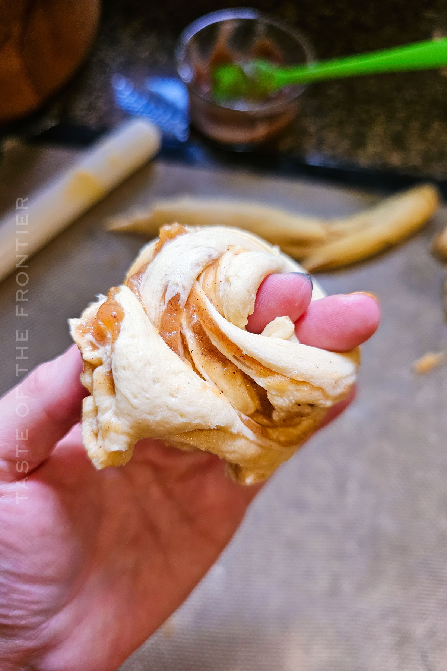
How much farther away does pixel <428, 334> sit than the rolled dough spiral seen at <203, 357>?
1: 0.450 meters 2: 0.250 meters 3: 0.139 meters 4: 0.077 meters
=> 3
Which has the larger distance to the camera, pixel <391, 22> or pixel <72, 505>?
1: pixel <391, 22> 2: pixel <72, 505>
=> 1
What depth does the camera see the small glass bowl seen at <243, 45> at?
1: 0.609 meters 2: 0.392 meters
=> 2
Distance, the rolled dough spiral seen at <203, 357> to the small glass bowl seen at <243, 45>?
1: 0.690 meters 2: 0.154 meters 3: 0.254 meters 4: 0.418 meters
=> 3
